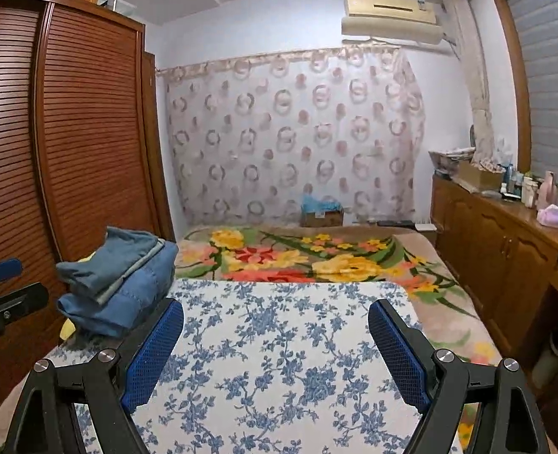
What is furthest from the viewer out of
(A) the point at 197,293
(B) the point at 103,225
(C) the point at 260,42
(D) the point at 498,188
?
(C) the point at 260,42

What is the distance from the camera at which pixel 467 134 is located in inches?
72.32

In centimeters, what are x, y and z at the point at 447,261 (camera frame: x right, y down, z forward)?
(134.4, 26.6, 179.8)

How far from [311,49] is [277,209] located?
58.03 inches

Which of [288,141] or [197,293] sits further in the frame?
[288,141]

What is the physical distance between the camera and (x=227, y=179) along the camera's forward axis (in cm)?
238.9

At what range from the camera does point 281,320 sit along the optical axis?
0.486 m

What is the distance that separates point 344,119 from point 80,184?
6.355 feet

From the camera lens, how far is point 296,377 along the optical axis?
349mm

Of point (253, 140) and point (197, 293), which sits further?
point (253, 140)

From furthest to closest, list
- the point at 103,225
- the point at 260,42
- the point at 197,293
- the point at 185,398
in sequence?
the point at 260,42 > the point at 103,225 > the point at 197,293 > the point at 185,398

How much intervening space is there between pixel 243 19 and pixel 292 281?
230.4 cm

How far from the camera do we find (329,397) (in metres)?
0.309

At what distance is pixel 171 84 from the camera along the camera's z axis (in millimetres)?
2175

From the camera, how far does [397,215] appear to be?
86.55 inches

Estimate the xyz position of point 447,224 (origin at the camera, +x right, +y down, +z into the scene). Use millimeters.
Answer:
(1356, -30, 1835)

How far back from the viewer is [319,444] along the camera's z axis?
24.0 cm

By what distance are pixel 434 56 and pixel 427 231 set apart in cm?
157.8

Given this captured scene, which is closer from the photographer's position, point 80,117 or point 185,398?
point 185,398

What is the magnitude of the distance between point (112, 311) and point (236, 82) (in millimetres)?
2199

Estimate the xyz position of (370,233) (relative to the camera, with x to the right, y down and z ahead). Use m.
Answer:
(0.545, 0.037, 1.519)

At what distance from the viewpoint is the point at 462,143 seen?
6.159 ft

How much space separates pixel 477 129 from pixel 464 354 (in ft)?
5.989
